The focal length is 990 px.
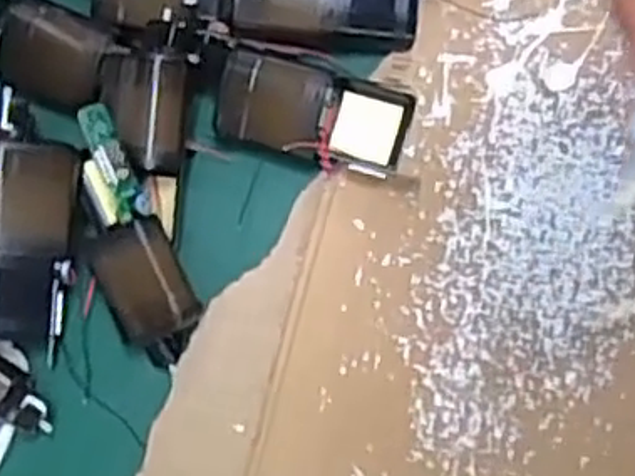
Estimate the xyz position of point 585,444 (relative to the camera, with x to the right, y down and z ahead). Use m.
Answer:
(0.105, 0.081, 0.379)

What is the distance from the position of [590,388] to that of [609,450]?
25 mm

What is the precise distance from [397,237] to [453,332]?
0.147 ft

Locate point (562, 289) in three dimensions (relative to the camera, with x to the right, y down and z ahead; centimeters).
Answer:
(9.8, 2.0, 39.2)

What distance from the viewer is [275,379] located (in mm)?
391

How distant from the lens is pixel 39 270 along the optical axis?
38.2 cm

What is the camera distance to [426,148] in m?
0.408

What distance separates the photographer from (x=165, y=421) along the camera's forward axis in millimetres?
385

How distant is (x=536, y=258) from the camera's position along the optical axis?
396 mm

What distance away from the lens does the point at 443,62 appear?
16.38 inches

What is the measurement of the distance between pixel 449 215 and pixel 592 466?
0.114 meters

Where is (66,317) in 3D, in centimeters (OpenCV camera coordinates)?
(-9.8, 3.1, 39.4)

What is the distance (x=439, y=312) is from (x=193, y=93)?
0.457 feet

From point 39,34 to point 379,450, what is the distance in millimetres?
216

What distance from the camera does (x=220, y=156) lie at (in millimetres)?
411

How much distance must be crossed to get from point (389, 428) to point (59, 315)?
136mm

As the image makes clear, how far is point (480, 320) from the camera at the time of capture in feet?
1.287

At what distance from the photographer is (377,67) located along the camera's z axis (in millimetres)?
422
